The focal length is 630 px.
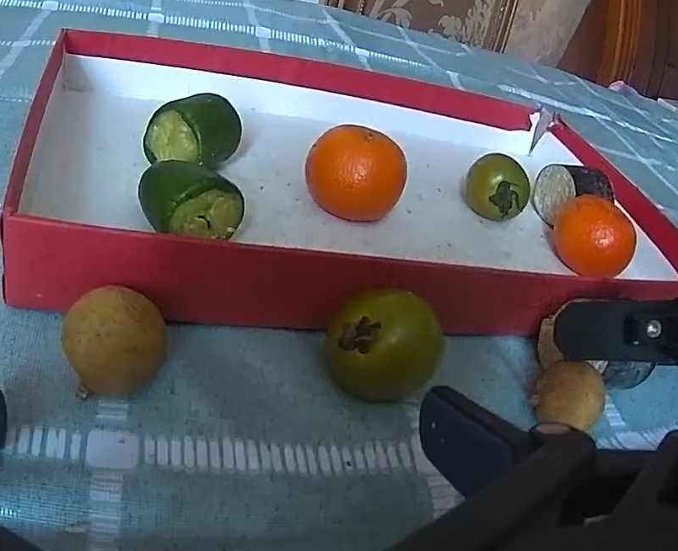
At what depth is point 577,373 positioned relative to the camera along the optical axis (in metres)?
0.196

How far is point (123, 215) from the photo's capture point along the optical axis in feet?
0.724

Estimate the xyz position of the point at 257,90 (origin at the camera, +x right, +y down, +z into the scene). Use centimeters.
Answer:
(-4.3, -10.1, 33.2)

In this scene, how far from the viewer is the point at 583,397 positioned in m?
0.190

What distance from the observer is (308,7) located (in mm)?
626

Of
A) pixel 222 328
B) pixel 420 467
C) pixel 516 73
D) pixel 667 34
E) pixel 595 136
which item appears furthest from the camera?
pixel 667 34

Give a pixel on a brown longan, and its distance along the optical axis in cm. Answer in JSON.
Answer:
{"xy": [112, 339], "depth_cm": 14.6}

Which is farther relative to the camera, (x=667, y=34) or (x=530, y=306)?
(x=667, y=34)

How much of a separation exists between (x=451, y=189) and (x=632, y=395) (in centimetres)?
14.8

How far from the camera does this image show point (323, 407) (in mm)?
179

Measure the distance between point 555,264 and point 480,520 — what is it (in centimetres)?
24.2

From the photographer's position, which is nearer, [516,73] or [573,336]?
[573,336]

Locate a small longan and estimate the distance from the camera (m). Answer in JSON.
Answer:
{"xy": [568, 394], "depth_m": 0.192}

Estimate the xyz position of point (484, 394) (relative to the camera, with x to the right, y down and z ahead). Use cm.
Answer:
(5.0, 4.0, 20.5)

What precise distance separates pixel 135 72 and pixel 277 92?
7.9 cm

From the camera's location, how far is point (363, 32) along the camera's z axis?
1.956 feet

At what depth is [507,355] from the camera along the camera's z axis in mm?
227

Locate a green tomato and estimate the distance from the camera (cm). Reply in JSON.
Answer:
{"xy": [384, 344], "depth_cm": 17.2}

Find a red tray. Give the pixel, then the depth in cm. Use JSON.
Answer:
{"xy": [315, 285], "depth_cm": 18.6}

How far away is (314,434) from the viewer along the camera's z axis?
170mm

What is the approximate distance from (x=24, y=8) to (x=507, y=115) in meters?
0.371
